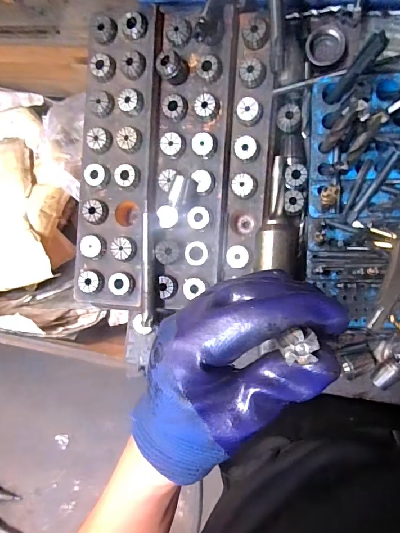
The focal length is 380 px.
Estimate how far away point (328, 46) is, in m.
0.482
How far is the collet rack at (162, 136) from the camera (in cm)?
48.7
